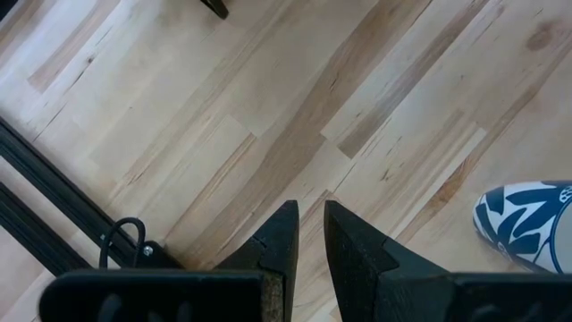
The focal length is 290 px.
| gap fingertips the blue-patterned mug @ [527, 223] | 197 mm. |
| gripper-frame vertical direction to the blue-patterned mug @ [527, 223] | Down. |
